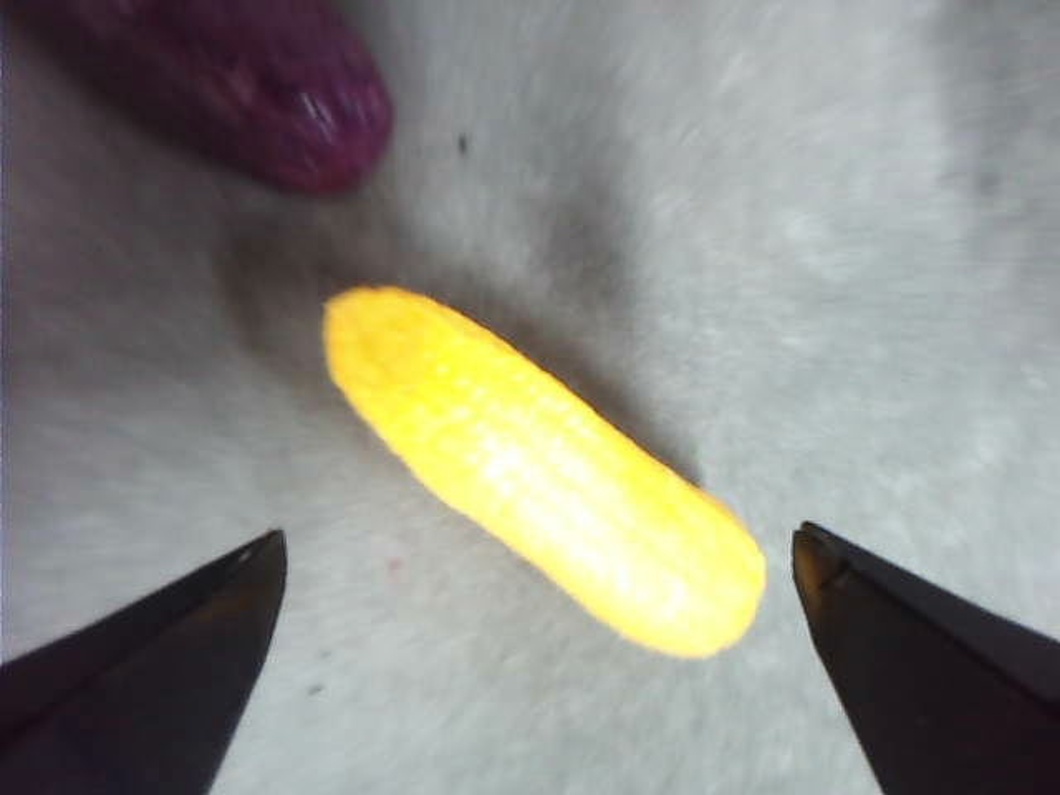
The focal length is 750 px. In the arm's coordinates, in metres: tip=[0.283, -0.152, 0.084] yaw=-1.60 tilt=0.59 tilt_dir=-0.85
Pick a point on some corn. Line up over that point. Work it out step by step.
Corn: at (539, 472)
Going straight down, the gripper lands at: (420, 510)
Error right in the picture: about 0.015 m
Error up in the picture: about 0.011 m
Picture right, in the arm's axes = (cos(yaw), sin(yaw)) = (cos(-1.60), sin(-1.60)) = (-0.029, -1.000)
Picture up, in the arm's axes = (-sin(yaw), cos(yaw)) = (1.000, -0.029)
Move = error right * picture right + error up * picture up = 0.015 * (-0.029, -1.000) + 0.011 * (1.000, -0.029) = (0.011, -0.015) m
Goal = tip + move = (0.283, -0.152) + (0.011, -0.015) = (0.294, -0.167) m
Length of the move = sqrt(0.011^2 + (-0.015)^2) = 0.019 m
Lined up already (within 0.02 m)? 0.019 < 0.02, so yes
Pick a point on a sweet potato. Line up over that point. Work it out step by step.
Sweet potato: at (250, 85)
Going straight down, the gripper lands at: (420, 510)
Error right in the picture: about -0.046 m
Error up in the picture: about 0.088 m
Picture right, in the arm's axes = (cos(yaw), sin(yaw)) = (cos(-1.60), sin(-1.60)) = (-0.029, -1.000)
Picture up, in the arm's axes = (-sin(yaw), cos(yaw)) = (1.000, -0.029)
Move = error right * picture right + error up * picture up = -0.046 * (-0.029, -1.000) + 0.088 * (1.000, -0.029) = (0.089, 0.043) m
Goal = tip + move = (0.283, -0.152) + (0.089, 0.043) = (0.372, -0.109) m
Length of the move = sqrt(0.089^2 + 0.043^2) = 0.099 m
Lined up already (within 0.02 m)? 0.099 >= 0.02, so no
